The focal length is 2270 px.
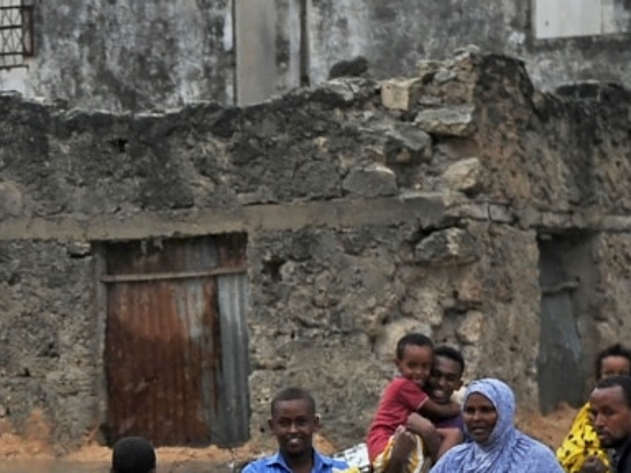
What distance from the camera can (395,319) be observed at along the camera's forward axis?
16762mm

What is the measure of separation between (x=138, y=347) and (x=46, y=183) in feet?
4.92

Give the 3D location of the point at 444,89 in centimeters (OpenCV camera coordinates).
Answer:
(94, -107, 1673)

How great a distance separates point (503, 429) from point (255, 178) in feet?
28.7

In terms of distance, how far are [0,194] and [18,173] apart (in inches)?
9.9

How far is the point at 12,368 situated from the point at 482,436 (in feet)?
33.7

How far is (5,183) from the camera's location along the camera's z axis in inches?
716

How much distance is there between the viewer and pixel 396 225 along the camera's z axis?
16.7 metres

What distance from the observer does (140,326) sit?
59.1 feet

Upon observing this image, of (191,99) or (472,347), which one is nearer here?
(472,347)

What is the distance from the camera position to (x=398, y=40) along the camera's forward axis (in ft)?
89.1

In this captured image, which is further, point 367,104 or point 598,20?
point 598,20

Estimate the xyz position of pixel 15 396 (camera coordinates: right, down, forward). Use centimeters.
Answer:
(-244, 130, 1831)

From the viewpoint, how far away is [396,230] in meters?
16.7

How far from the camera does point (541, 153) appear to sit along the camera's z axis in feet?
58.3

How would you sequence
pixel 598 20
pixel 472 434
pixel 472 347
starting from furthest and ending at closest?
pixel 598 20 > pixel 472 347 > pixel 472 434

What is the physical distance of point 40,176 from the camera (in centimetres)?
1803

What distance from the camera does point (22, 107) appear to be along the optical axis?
18132mm

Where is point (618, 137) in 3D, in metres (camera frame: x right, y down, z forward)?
(2.51, -0.82, 19.10)

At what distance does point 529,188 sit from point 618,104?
187cm

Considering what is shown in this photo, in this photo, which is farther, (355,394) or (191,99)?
(191,99)

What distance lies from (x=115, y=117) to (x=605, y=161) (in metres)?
4.15

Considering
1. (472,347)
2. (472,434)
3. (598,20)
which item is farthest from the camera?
(598,20)
